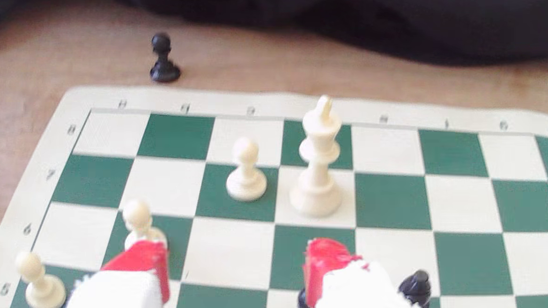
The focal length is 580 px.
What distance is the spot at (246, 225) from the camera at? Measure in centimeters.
26.2
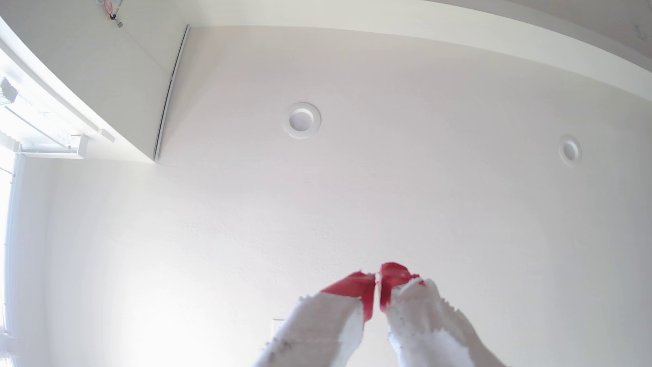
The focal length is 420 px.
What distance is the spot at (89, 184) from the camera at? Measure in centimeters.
115.9
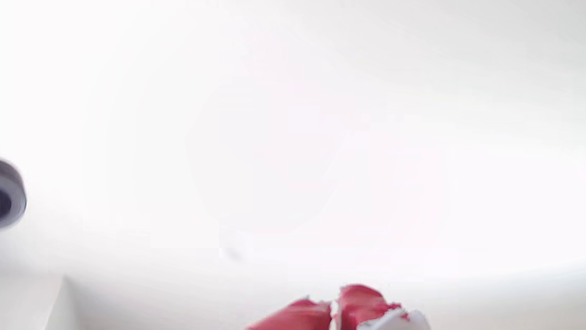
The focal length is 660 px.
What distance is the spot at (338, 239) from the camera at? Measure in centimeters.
206.7
